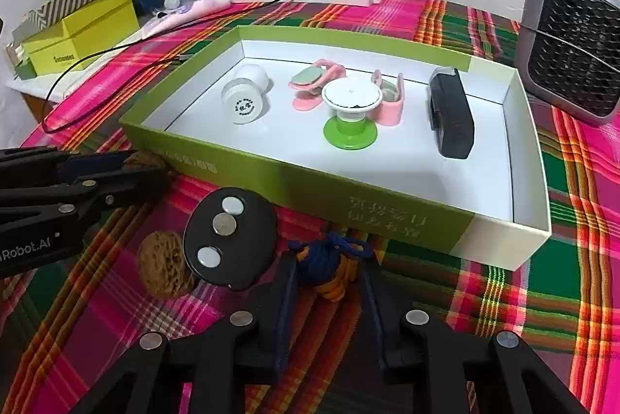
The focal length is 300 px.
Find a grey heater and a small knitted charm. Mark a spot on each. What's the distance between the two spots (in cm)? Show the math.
Grey heater: at (559, 47), depth: about 16.7 cm
Small knitted charm: at (328, 264), depth: about 11.3 cm
Gap in the image plane: about 23.3 cm
Depth gap = 16.7 - 11.3 = 5.4 cm
Total distance = sqrt(gap in the image plane^2 + depth gap^2) = sqrt(23.3^2 + 5.4^2) = 23.9 cm
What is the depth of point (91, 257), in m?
0.135
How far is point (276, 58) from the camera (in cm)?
25.0
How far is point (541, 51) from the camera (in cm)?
18.0
